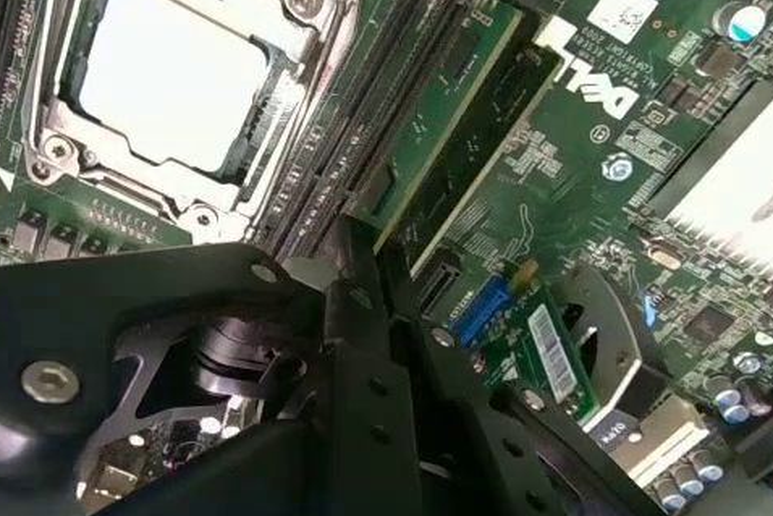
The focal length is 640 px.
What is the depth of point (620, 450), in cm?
22.9
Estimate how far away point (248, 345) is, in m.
0.112
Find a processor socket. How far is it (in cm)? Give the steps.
Location: (194, 44)
Opposite edges: (40, 46), (320, 98)
Apparent size = √((320 - 40)² + (98 - 46)²) = 285 px
Actual size ≈ 7.7 cm
Depth = focal length · actual size / apparent size = 640 · 7.7 / 285 = 17.3 cm
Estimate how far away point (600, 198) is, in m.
0.186
